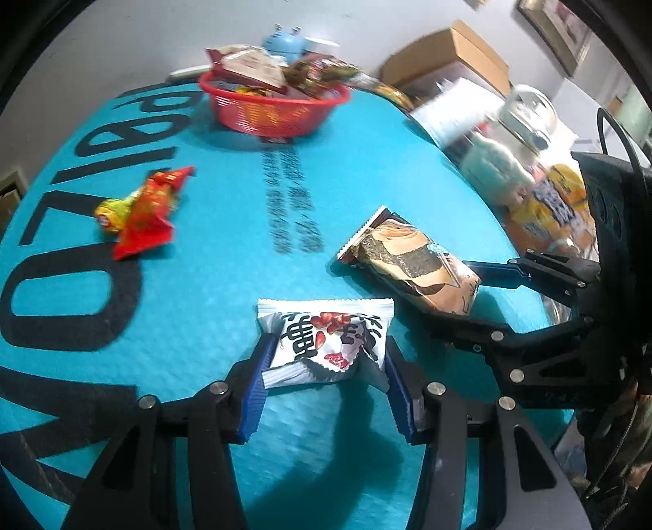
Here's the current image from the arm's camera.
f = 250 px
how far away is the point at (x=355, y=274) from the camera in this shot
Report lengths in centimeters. The point at (x=355, y=274) is at a depth of 17.0 centimeters.
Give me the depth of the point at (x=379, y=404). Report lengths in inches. From where the picture was taken, the point at (x=379, y=404) is about 5.0 inches away.
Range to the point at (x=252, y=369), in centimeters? The point at (x=252, y=369) has a depth from the camera of 8.8 centimeters.
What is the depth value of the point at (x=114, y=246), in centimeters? The camera sees the point at (x=114, y=246) at a depth of 13.2 centimeters.
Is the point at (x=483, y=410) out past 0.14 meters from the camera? No
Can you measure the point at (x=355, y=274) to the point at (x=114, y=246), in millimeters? A string stretched from the point at (x=355, y=274) to the point at (x=114, y=246) would measure 178 millimeters.
